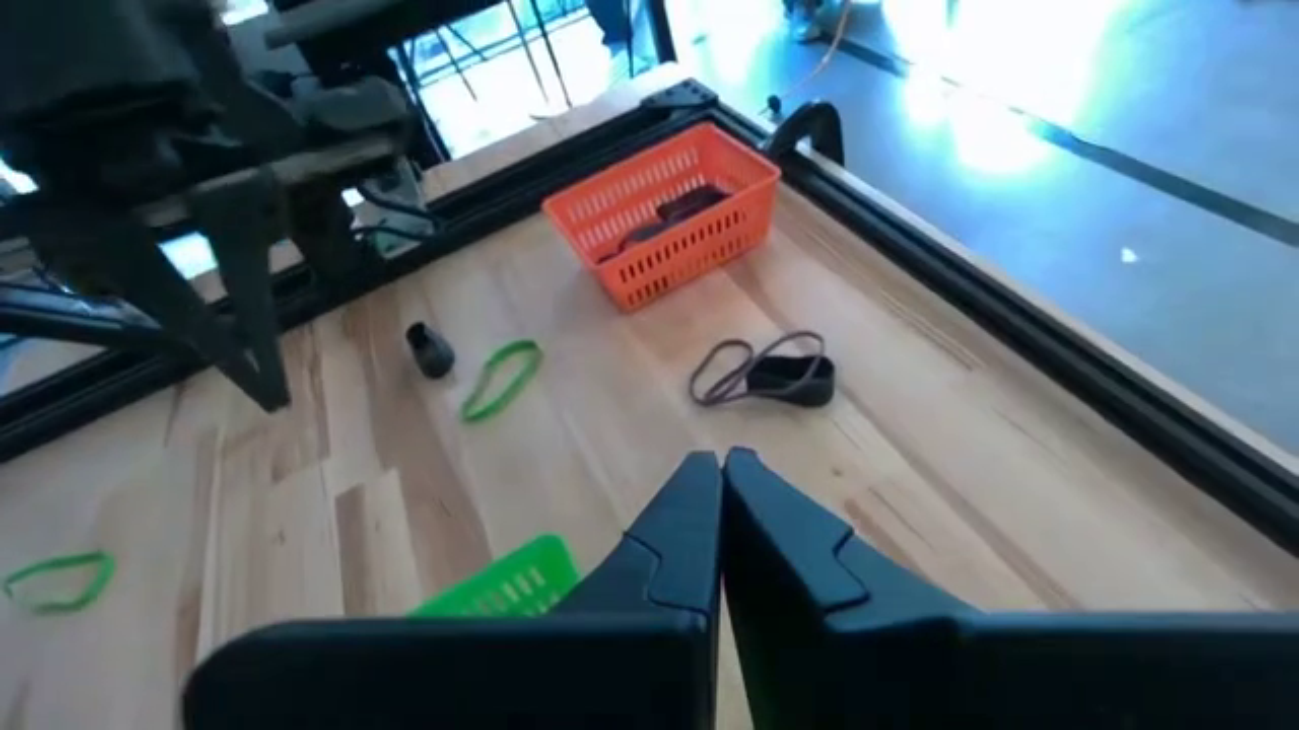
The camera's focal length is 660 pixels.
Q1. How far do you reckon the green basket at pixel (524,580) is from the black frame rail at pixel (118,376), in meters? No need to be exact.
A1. about 0.48 m

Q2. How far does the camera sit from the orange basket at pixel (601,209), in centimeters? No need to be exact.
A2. about 53 cm

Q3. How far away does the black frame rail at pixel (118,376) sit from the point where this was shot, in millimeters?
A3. about 558 mm

